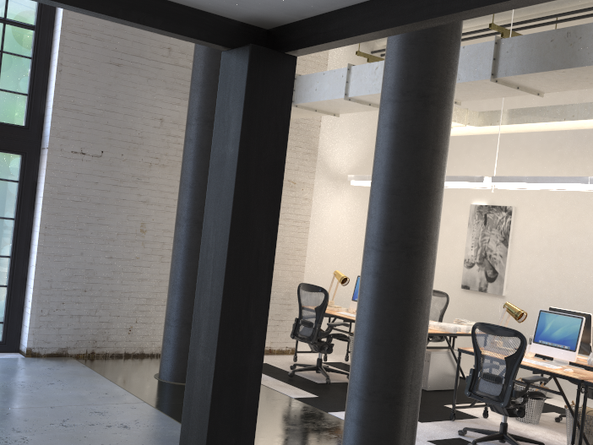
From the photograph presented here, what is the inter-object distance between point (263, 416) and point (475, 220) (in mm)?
4914

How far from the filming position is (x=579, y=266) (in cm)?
903

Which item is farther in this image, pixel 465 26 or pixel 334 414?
pixel 465 26

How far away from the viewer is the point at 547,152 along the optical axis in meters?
9.57

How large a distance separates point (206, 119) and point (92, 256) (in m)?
2.15

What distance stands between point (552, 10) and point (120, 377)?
6.22 m

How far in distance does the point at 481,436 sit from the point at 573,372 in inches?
40.3

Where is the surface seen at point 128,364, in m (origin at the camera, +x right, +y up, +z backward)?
(-1.88, -1.59, -8.36)

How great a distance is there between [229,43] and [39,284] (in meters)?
6.66

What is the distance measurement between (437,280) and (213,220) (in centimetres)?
909

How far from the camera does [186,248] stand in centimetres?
770

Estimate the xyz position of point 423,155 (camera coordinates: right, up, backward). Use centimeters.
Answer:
(88, 46, -518)

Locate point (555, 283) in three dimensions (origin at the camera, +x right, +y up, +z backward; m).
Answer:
(3.21, -0.75, -9.28)

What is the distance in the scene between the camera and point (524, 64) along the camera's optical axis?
17.9ft

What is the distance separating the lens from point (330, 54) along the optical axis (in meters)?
10.3

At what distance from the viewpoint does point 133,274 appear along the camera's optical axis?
28.8 feet

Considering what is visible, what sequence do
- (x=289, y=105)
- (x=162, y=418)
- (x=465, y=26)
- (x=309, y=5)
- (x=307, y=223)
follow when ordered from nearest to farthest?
1. (x=309, y=5)
2. (x=289, y=105)
3. (x=162, y=418)
4. (x=465, y=26)
5. (x=307, y=223)

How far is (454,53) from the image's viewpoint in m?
5.28

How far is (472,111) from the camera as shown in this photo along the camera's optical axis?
8.55 m

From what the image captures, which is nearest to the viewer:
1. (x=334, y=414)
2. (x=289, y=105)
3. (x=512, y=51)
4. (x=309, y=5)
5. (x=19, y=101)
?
(x=309, y=5)

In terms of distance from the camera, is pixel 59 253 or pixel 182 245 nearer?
pixel 182 245

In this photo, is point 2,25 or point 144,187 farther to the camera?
point 144,187

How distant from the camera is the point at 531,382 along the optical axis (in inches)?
247
